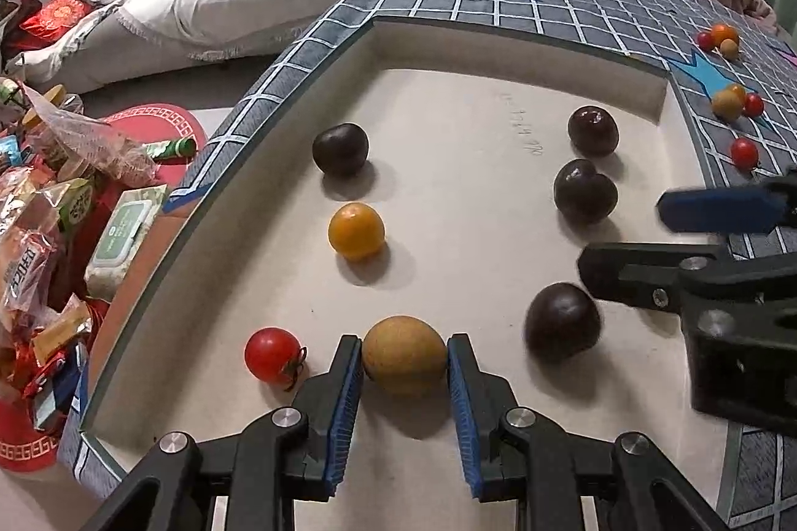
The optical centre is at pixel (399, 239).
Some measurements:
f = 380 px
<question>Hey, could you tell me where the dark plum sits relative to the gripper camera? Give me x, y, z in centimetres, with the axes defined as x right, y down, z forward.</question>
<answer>(5.1, 2.4, 11.5)</answer>
